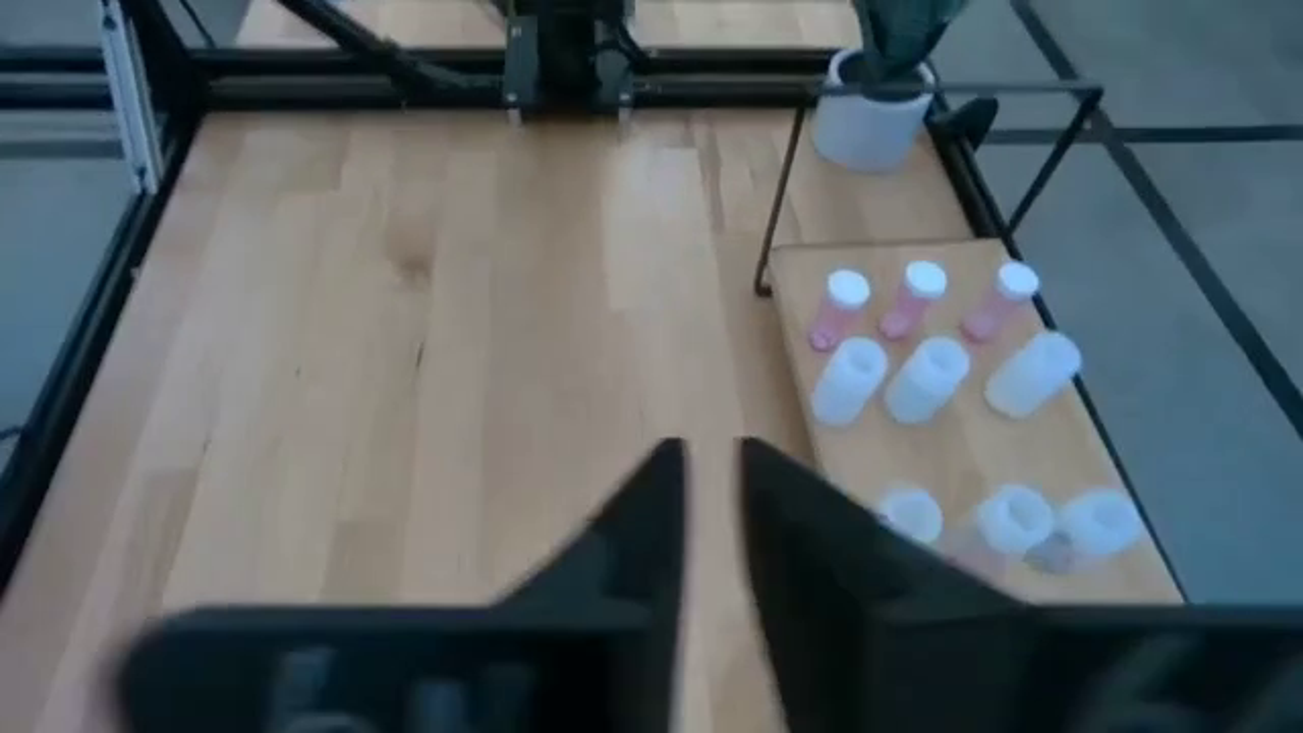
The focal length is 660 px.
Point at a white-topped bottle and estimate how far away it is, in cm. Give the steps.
Position in the image: (852, 375)
Opposite edges: (824, 366), (868, 396)
Span in the image = sqrt((868 - 824)**2 + (396 - 366)**2) = 53 px
Actual span ~ 3.2 cm
Depth = focal length * actual span / span in the image = 660 * 3.2 / 53 = 39.8 cm
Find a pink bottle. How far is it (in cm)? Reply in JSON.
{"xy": [921, 292], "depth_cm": 43.0}
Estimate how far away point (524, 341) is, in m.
0.518
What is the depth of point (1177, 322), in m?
1.707
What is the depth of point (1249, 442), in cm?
152.4
